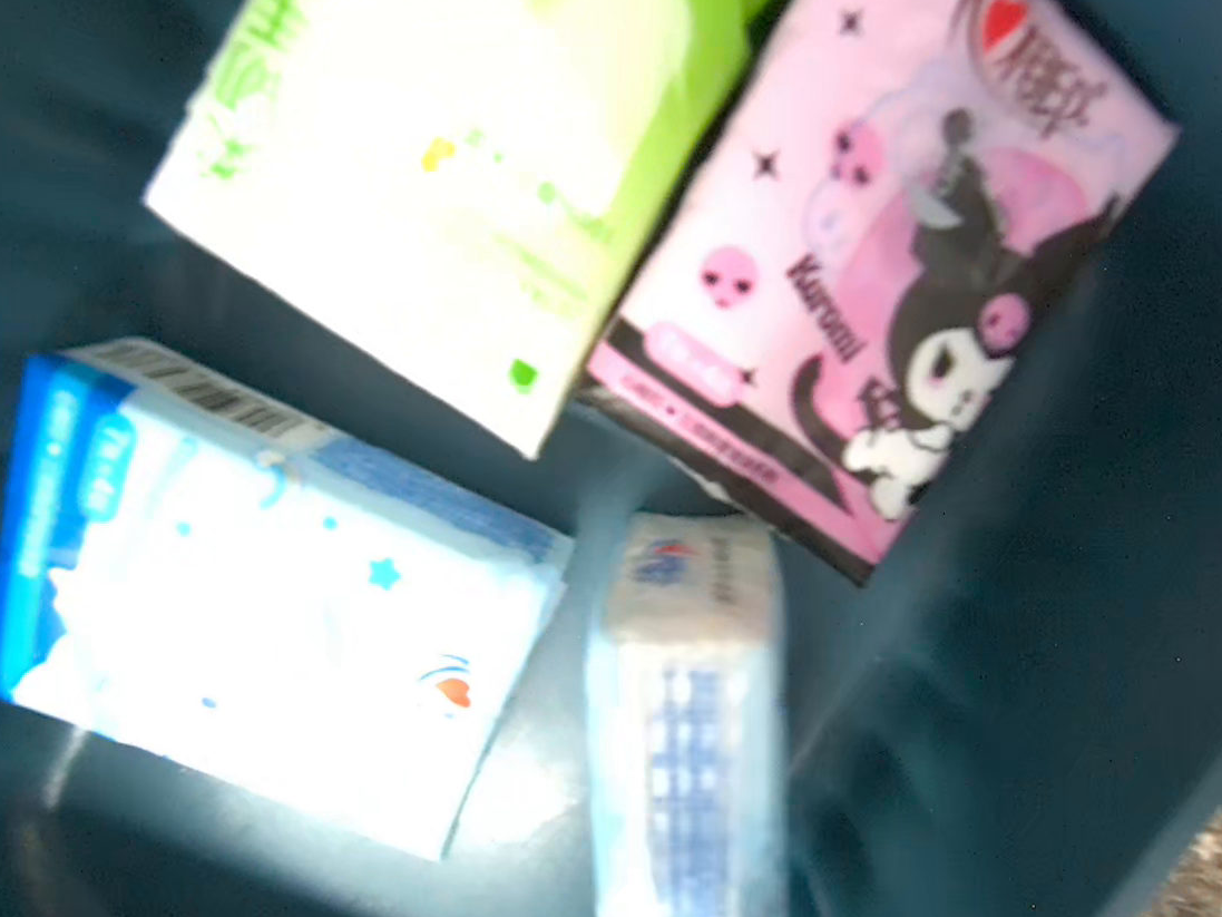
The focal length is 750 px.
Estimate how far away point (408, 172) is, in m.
0.087
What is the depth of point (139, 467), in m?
0.100
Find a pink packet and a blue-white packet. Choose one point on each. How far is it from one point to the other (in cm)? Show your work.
Pink packet: pixel (929, 162), depth: about 9.3 cm
Blue-white packet: pixel (261, 603), depth: about 10.7 cm
Difference across the image: about 10.5 cm
Depth difference = 10.7 - 9.3 = 1.4 cm
Total distance = sqrt(difference across the image^2 + depth difference^2) = sqrt(10.5^2 + 1.4^2) = 10.6 cm
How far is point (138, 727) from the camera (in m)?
0.110
